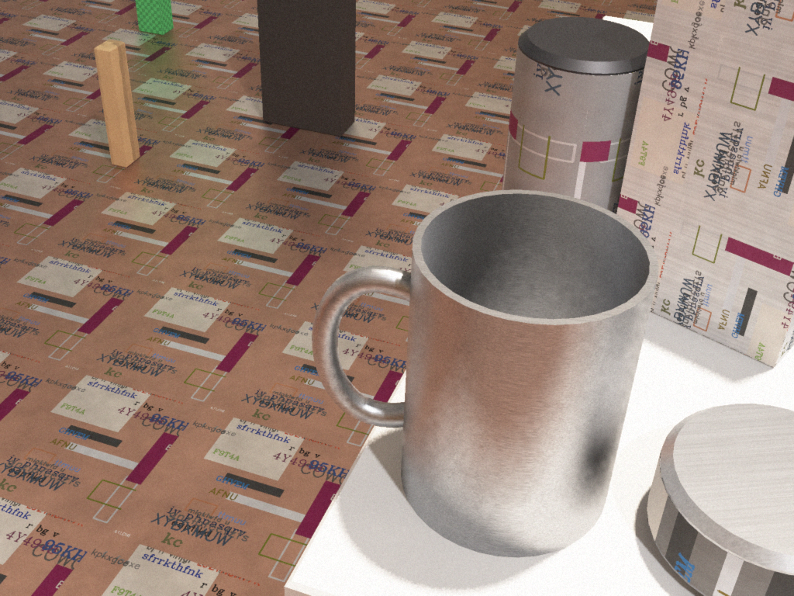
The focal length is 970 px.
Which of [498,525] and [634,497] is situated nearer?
[498,525]

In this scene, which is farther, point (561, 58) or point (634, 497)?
point (561, 58)

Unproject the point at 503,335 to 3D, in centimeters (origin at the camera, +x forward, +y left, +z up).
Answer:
(30.7, -3.4, -1.2)

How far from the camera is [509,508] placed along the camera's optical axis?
1.150 ft

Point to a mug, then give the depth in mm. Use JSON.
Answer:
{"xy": [503, 379], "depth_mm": 317}

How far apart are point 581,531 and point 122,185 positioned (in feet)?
6.569

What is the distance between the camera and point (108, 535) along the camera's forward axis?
140.2 cm

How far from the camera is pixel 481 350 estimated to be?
0.313 metres

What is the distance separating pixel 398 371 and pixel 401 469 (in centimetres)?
132.5

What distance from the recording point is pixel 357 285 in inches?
13.72

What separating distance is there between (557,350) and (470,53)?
272.6cm

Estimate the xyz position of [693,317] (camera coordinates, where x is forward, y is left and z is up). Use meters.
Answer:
(0.479, -0.146, -0.010)

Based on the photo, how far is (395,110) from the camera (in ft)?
8.482

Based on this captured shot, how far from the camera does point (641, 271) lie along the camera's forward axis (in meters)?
0.343

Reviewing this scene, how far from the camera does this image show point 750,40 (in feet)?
1.316

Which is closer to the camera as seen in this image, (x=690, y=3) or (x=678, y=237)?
(x=690, y=3)

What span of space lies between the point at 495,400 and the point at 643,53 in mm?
214

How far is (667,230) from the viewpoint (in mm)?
467
